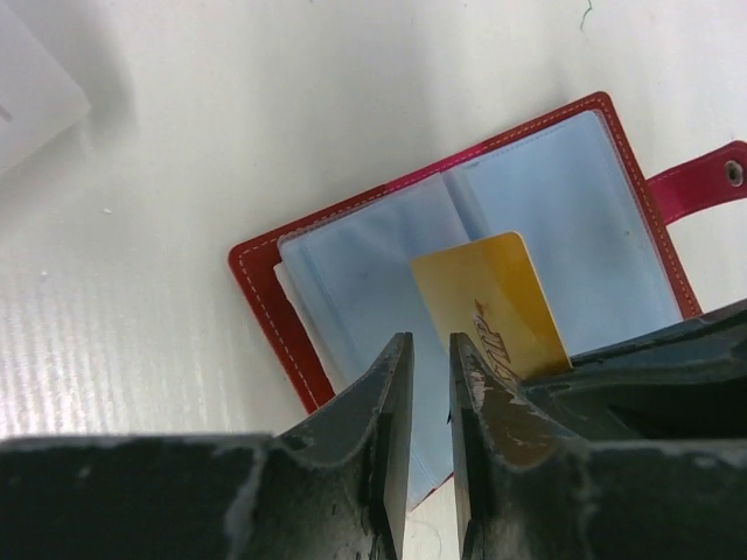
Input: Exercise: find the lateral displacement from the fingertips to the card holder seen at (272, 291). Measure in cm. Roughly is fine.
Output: 5 cm to the left.
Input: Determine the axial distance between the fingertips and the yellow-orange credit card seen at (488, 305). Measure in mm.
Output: Approximately 7 mm.
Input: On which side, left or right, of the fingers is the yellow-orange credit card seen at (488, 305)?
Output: Right.
